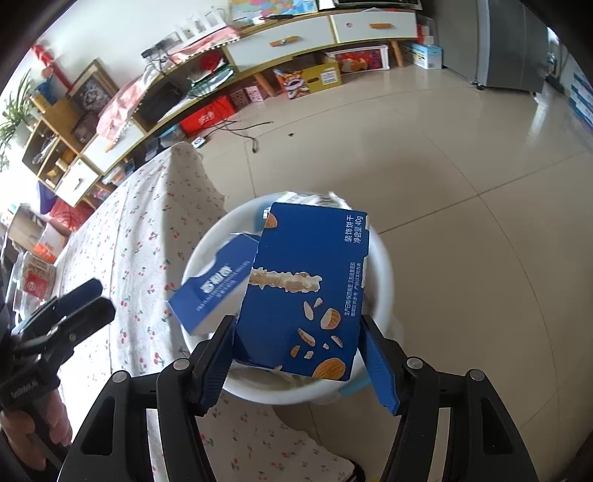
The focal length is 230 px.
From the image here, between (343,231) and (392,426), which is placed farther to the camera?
(392,426)

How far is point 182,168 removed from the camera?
0.34 metres

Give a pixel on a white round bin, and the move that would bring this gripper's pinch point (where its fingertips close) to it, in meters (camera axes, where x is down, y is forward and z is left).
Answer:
[381, 267], offset (-0.032, 0.033, -0.061)

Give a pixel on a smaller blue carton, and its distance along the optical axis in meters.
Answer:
(215,285), 0.165 meters

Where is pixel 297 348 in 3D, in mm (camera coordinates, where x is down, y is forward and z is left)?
(40, 100, 0)

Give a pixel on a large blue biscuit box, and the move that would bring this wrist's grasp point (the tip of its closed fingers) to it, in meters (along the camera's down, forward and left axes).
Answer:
(304, 289), offset (-0.023, -0.020, -0.002)

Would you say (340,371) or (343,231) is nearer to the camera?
(340,371)

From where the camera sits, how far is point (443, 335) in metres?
0.37

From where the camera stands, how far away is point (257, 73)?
0.78 metres

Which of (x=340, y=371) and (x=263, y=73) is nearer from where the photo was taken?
(x=340, y=371)

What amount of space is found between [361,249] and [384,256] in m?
0.06

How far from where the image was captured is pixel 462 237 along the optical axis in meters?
0.43

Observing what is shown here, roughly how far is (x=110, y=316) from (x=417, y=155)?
0.74 metres

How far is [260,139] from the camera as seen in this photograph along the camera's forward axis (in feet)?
2.55

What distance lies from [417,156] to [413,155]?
0.01m

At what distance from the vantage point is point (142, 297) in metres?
0.21

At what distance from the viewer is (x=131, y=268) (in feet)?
0.75

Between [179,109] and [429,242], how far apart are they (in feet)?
3.72

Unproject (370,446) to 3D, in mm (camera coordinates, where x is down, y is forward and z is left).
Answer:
(371, 328, -146)

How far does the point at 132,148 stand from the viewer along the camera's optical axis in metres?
0.85
